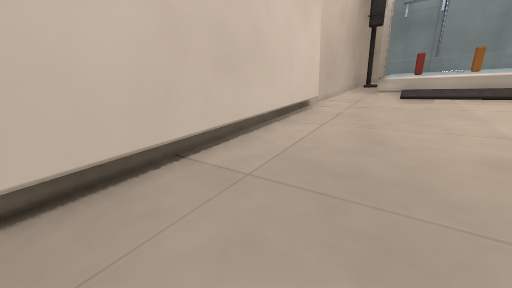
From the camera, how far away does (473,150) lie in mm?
442

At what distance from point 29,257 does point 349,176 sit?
43.9cm

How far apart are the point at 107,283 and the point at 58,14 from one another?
1.113 feet

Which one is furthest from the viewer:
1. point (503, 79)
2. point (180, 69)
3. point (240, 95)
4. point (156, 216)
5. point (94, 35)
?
point (503, 79)

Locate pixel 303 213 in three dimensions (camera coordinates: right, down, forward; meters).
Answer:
(0.063, 0.092, 0.272)

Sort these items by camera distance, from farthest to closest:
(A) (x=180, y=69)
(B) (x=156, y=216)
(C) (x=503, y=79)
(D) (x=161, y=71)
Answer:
(C) (x=503, y=79) > (A) (x=180, y=69) > (D) (x=161, y=71) > (B) (x=156, y=216)

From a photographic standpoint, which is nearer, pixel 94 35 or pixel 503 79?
pixel 94 35

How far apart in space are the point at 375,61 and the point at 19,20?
12.326ft

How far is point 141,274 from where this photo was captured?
198 mm

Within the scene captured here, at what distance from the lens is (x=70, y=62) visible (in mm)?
293

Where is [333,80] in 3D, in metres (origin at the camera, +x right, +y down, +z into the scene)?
(0.588, -0.482, 1.568)

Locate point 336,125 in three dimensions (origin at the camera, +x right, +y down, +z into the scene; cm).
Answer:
(28.1, -6.5, 72.1)

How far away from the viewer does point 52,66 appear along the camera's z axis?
279 mm

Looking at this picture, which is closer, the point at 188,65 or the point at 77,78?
the point at 77,78

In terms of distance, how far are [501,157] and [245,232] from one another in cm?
52.0

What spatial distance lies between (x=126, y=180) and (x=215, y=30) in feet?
1.278

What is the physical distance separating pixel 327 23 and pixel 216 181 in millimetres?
1347

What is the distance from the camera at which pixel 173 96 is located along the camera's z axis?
1.413ft

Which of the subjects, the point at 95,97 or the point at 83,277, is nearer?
the point at 83,277

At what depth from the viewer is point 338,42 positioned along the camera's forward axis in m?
1.546

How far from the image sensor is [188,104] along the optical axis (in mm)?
463

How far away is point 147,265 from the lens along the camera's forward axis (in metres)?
0.208

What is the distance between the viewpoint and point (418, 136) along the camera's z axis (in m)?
0.554
